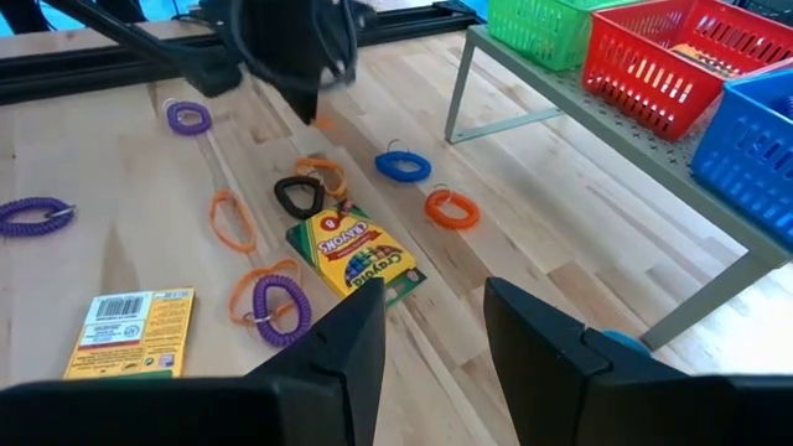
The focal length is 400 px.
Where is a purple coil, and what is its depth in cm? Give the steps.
Location: (276, 280)
Opposite edges: (253, 310), (310, 310)
Size in the image = 310 - 253 = 57 px
Real size ≈ 4.2 cm
Depth = focal length * real size / size in the image = 400 * 4.2 / 57 = 29.5 cm
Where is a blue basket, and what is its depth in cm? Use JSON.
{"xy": [741, 165], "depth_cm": 23.1}
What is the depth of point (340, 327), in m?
0.07
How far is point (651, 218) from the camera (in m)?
0.43
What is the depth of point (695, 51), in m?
0.36
